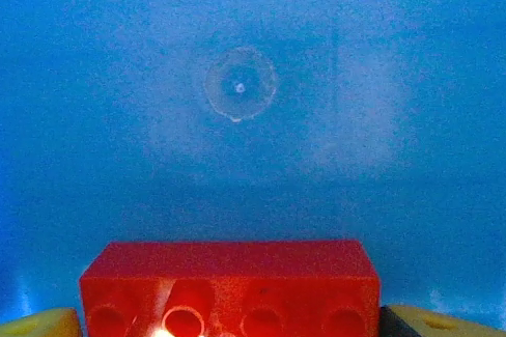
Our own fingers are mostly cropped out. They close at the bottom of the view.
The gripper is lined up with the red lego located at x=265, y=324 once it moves 1cm to the right and 1cm up.
